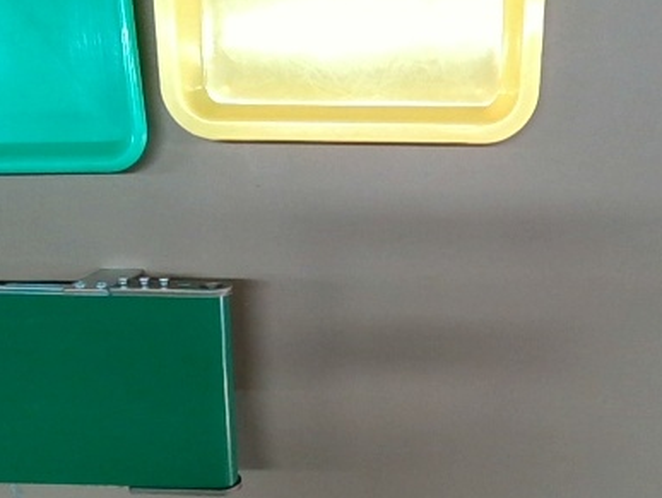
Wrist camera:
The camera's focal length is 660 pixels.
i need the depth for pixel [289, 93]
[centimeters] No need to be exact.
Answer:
50
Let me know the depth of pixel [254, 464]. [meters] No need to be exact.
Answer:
0.57
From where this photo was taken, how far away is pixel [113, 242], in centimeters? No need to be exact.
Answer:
54
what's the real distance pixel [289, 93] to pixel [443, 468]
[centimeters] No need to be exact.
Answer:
33
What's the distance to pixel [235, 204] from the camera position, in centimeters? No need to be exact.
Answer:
52
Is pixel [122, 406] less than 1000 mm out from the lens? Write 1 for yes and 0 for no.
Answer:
1
